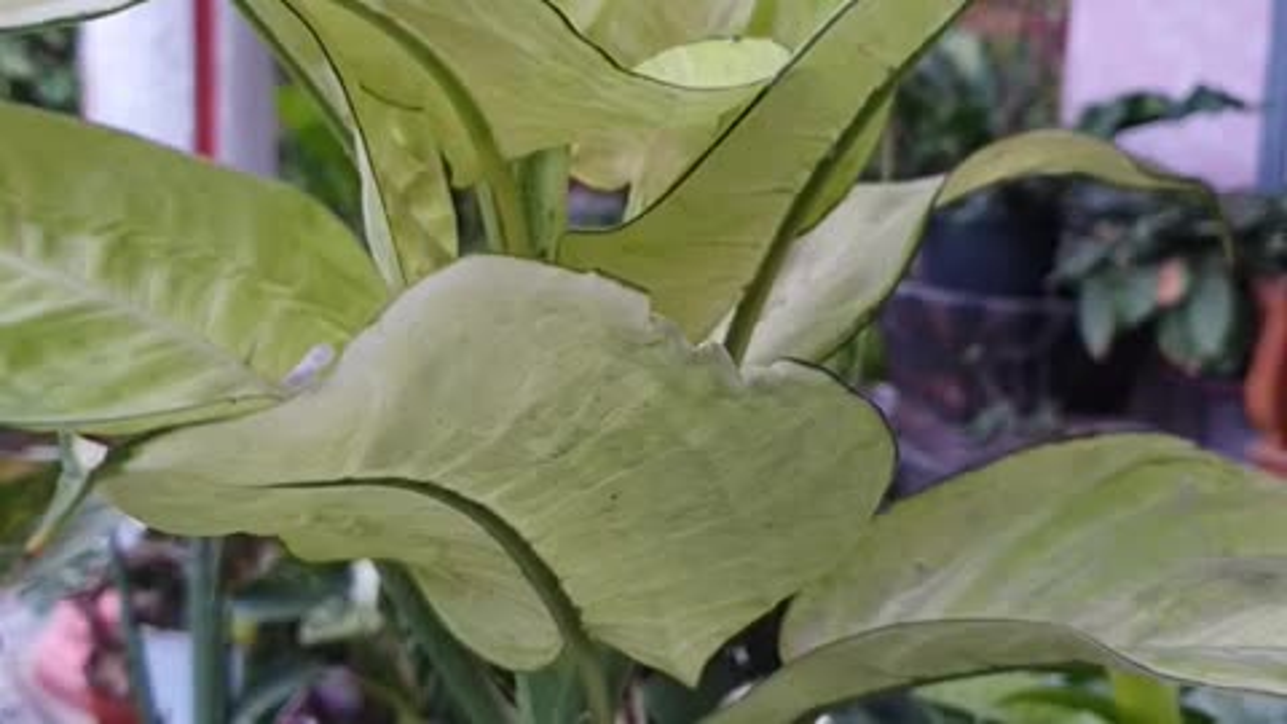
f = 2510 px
Question: What gripper opening do I need for the large arrowhead-shaped leaf at column 545, row 467?
Answer: 114 millimeters.

Question: Can you estimate how wide the black plastic pot at column 971, row 349 actually is?
Answer: 287 millimeters.

Question: Out of the black plastic pot at column 971, row 349 and the green stem at column 545, row 197, which one is the farther away?
Answer: The black plastic pot.

Question: Is the green stem at column 545, row 197 small enough across to fit a 33 millimeters opening? Return a boolean.
Answer: True

